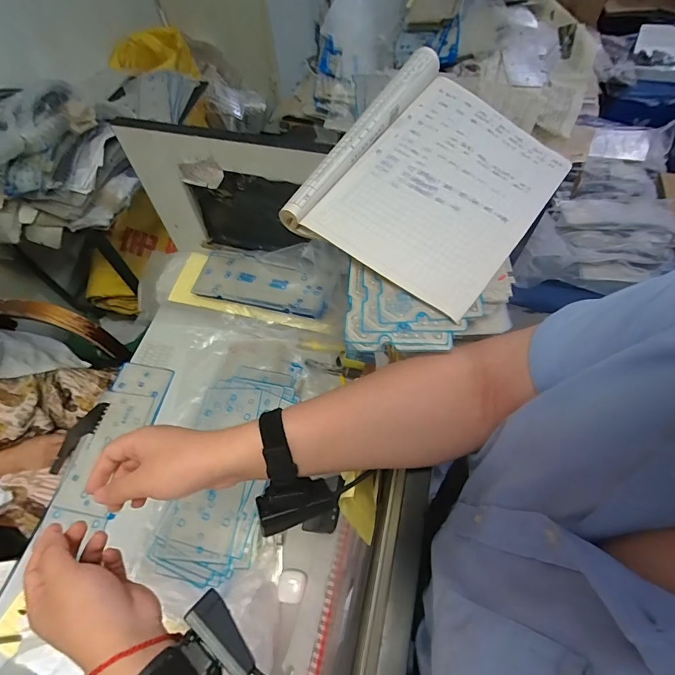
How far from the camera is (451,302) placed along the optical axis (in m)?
0.36

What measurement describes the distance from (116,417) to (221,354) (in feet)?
0.76

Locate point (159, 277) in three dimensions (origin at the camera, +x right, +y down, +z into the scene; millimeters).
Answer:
(-402, -138, 898)

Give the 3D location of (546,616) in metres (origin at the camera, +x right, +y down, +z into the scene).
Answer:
(0.105, 0.141, 0.206)

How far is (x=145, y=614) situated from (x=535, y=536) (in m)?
0.31

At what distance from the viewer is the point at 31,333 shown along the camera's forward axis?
120.5cm

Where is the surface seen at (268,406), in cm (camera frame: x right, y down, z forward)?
(-12.7, 12.5, 73.5)

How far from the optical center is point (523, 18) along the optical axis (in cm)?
112.4

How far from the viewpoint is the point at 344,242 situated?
15.48 inches

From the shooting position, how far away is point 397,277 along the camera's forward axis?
14.76 inches

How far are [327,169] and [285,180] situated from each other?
11.76 inches

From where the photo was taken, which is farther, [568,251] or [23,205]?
[568,251]

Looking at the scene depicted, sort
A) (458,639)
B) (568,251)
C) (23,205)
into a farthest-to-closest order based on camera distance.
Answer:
(568,251)
(23,205)
(458,639)

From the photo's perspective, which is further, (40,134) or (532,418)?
(40,134)

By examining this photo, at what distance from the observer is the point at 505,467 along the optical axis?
31.0cm

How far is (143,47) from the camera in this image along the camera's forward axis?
1.73 meters

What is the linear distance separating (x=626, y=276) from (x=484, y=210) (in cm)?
146.6

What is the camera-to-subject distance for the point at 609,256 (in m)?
1.48

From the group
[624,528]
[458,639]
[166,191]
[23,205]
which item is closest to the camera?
[624,528]

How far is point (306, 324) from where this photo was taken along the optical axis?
83.9cm

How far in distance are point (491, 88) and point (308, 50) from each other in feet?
4.98

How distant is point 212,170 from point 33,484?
0.84m

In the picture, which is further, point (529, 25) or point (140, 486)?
point (529, 25)
